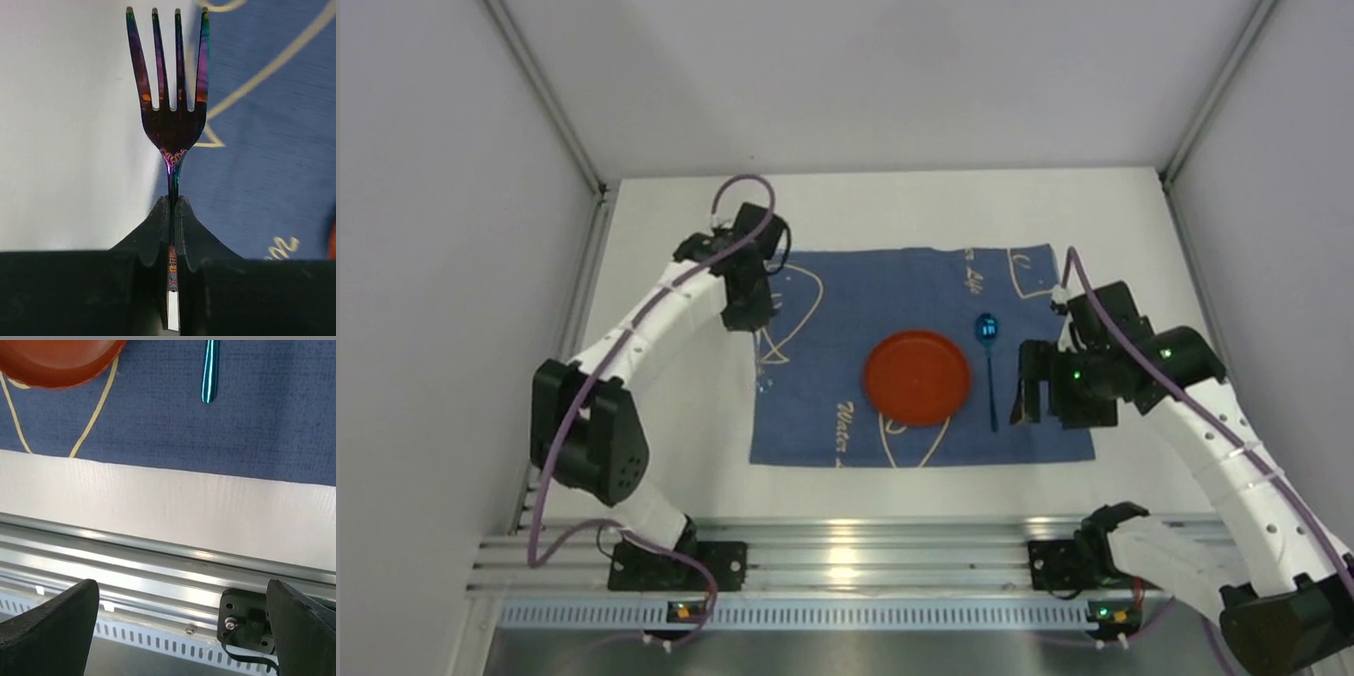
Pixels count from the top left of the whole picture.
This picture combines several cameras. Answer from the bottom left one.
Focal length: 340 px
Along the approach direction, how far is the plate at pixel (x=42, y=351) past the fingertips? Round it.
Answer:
about 0.20 m
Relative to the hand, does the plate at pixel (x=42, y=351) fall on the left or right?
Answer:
left
